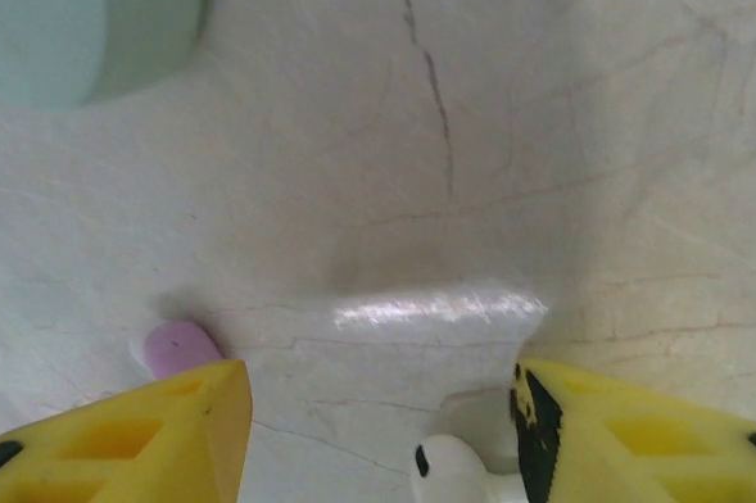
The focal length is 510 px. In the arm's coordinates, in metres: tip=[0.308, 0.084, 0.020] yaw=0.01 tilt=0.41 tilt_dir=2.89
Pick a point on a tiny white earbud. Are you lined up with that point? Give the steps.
Tiny white earbud: pixel (449, 471)
Where the gripper would land: (399, 355)
Offset right in the image ≈ 0.014 m
Offset up in the image ≈ -0.017 m
Image right, in the arm's axes = (cos(yaw), sin(yaw)) = (cos(0.01), sin(0.01)) = (1.000, 0.010)
Image up, in the arm's axes = (-sin(yaw), cos(yaw)) = (-0.010, 1.000)
Move = offset right × image right + offset up × image up = 0.014 × (1.000, 0.010) + (-0.017) × (-0.010, 1.000) = (0.014, -0.017) m
Goal = tip + move = (0.308, 0.084) + (0.014, -0.017) = (0.322, 0.067) m
Distance to move = √(0.014² + (-0.017)²) = 0.022 m
Lined up (within 0.02 m)? 0.022 ≥ 0.02, so no
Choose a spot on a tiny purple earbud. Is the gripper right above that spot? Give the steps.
Tiny purple earbud: pixel (180, 347)
Where the gripper would land: (399, 355)
Offset right in the image ≈ -0.049 m
Offset up in the image ≈ -0.006 m
Image right, in the arm's axes = (cos(yaw), sin(yaw)) = (cos(0.01), sin(0.01)) = (1.000, 0.010)
Image up, in the arm's axes = (-sin(yaw), cos(yaw)) = (-0.010, 1.000)
Move = offset right × image right + offset up × image up = -0.049 × (1.000, 0.010) + (-0.006) × (-0.010, 1.000) = (-0.049, -0.006) m
Goal = tip + move = (0.308, 0.084) + (-0.049, -0.006) = (0.259, 0.078) m
Distance to move = √((-0.049)² + (-0.006)²) = 0.049 m
Lined up (within 0.02 m)? 0.049 ≥ 0.02, so no
